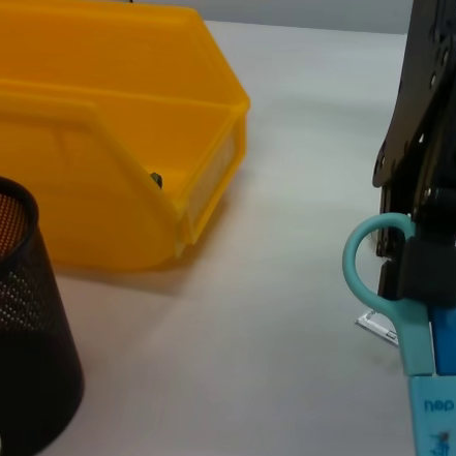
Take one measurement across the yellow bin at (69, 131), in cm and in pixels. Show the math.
Real size: about 17.3 cm
Opposite edges: (96, 266), (114, 2)
Apparent size = sqrt((114 - 96)^2 + (266 - 2)^2) = 265 px
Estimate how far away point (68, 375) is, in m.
0.293
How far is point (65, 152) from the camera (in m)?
0.322
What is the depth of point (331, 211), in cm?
43.7
